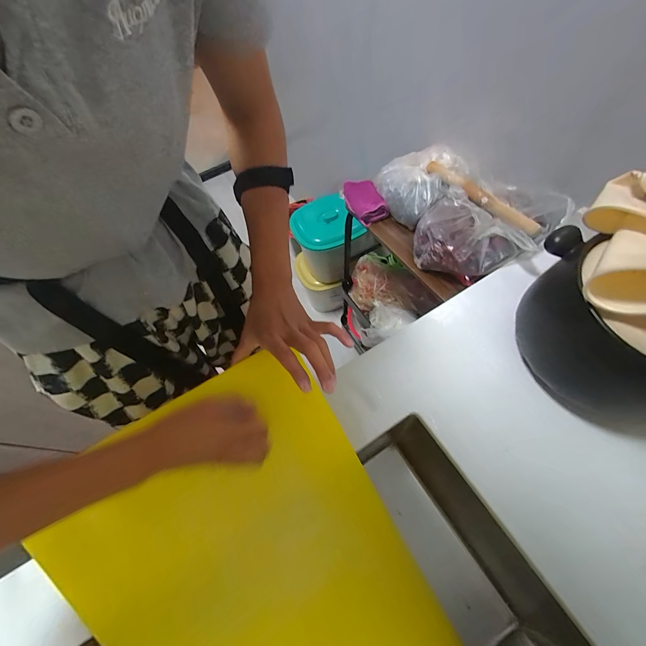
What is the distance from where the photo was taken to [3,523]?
8.72 inches

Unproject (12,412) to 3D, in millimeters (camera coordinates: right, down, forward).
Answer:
(-778, 224, 755)

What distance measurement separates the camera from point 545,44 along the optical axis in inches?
21.50

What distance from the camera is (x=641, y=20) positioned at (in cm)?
38.9

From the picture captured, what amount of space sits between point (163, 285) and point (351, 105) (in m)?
0.985

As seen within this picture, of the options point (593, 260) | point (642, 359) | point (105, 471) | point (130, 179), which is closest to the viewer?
point (130, 179)

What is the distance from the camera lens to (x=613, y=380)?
0.361m

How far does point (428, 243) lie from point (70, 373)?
61.7cm

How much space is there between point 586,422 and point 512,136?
562mm

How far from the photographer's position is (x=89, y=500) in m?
0.257

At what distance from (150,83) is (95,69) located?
0.034 m

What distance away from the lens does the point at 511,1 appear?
1.949 feet

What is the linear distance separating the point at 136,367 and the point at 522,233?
0.661m

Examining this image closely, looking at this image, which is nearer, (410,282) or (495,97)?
(495,97)

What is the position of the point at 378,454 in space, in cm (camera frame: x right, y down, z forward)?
(11.5, 27.1, 62.1)

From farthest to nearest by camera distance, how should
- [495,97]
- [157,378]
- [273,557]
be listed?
1. [495,97]
2. [157,378]
3. [273,557]

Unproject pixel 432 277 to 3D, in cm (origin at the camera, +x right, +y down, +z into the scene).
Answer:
(22.4, -9.4, 61.5)

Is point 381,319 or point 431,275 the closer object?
point 431,275

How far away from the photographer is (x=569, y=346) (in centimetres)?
39.1

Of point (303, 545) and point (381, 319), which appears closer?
point (303, 545)

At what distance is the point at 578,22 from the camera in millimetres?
486

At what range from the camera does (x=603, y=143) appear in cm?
41.9

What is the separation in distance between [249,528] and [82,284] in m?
0.354
